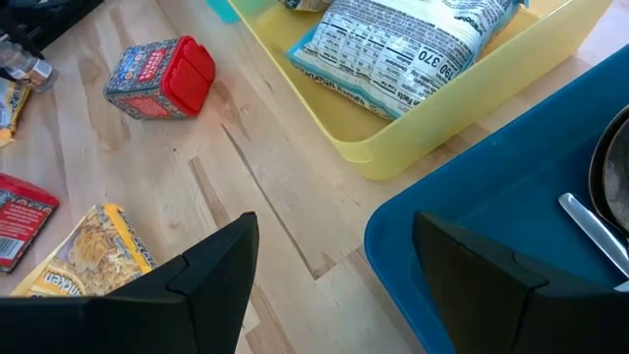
Is the blue tray at (494, 191) further left than the gripper is? Return JSON.
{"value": false}
How far should the end effector advance along its axis to be level with the blue tray at (494, 191) in centimetres? Return JSON.
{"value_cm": 6.8}
